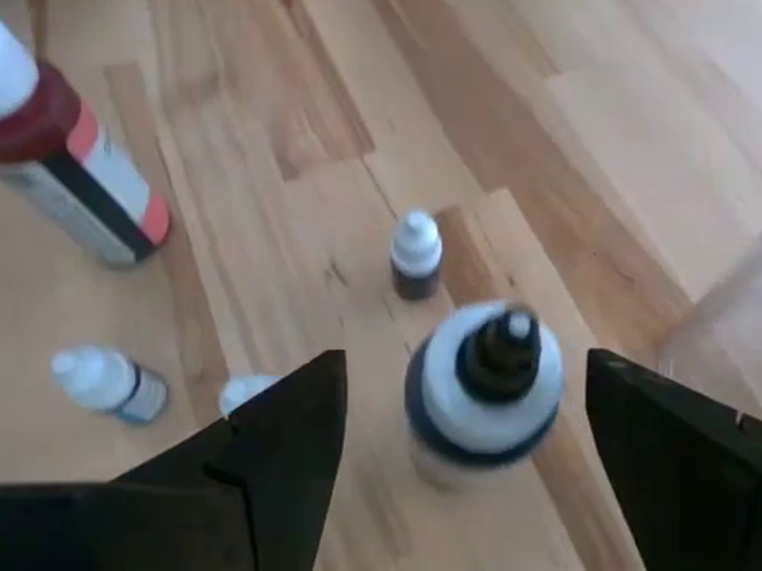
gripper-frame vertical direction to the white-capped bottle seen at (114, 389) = Down
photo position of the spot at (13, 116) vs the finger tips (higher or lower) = Higher
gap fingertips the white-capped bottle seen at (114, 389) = 11.4cm
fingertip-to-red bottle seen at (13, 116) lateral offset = Left 11.8cm
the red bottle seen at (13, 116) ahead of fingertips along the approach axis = 4.8cm
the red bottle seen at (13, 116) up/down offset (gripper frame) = Up 4.7cm
